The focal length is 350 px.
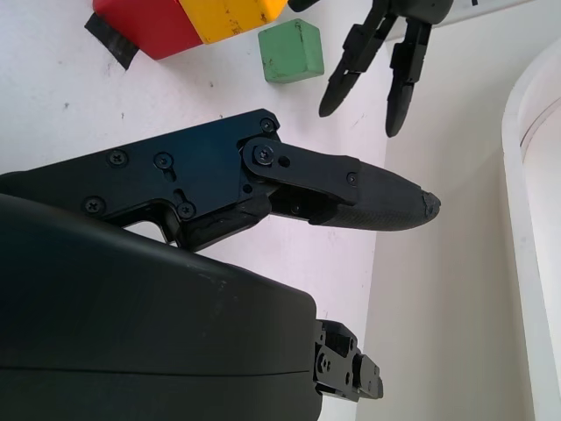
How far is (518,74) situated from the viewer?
1177mm

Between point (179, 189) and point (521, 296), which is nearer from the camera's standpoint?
point (179, 189)

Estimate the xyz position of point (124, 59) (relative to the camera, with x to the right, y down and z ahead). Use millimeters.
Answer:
(-100, -93, 209)

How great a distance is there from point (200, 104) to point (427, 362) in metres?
0.749

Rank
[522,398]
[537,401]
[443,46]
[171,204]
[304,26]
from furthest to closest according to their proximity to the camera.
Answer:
[443,46], [522,398], [537,401], [304,26], [171,204]

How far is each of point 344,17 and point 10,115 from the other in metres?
0.578

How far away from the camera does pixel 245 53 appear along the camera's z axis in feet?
1.066

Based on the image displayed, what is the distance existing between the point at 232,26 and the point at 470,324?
809 millimetres

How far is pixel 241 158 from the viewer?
0.089 meters

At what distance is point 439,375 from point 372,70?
68.0 centimetres

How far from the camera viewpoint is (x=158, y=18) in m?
0.194

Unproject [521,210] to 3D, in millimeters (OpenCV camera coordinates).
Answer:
(491, -1, 716)

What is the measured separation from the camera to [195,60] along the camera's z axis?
263 millimetres

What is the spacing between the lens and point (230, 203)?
8.5cm

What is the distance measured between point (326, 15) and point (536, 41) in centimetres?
115.3

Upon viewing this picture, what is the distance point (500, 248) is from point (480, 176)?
0.801 ft

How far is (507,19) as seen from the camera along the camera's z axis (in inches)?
53.98

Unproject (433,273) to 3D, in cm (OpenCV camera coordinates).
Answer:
(36.8, 15.7, 86.9)

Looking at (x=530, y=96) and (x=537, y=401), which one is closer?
(x=537, y=401)

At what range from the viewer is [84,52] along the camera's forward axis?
0.614 ft

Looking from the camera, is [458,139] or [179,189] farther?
[458,139]

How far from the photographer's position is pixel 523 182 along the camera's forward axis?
0.751 metres

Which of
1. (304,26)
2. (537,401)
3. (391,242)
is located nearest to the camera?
(304,26)
